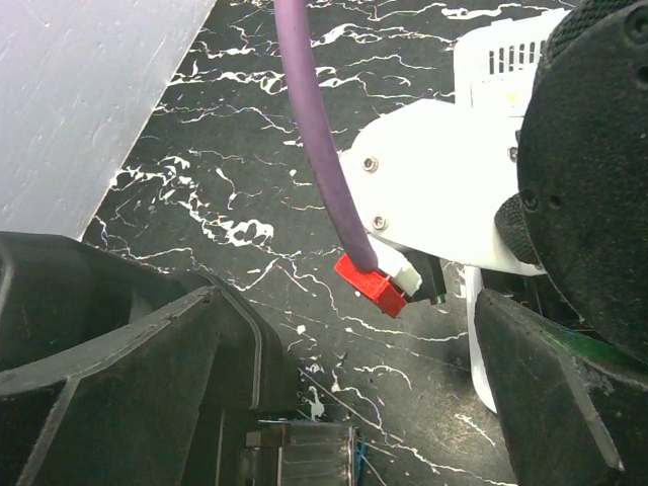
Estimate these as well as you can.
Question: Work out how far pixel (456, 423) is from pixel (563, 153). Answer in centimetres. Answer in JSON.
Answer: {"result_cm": 22.6}

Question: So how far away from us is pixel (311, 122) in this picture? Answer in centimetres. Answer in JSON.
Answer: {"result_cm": 10.8}

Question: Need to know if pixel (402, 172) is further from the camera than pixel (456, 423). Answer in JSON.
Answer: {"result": false}

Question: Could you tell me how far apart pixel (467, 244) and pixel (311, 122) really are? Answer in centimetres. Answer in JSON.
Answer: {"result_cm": 6.1}

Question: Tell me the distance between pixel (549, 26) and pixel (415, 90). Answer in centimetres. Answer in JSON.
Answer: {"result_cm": 10.9}

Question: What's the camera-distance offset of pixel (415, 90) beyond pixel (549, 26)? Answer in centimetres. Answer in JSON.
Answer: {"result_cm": 6.5}

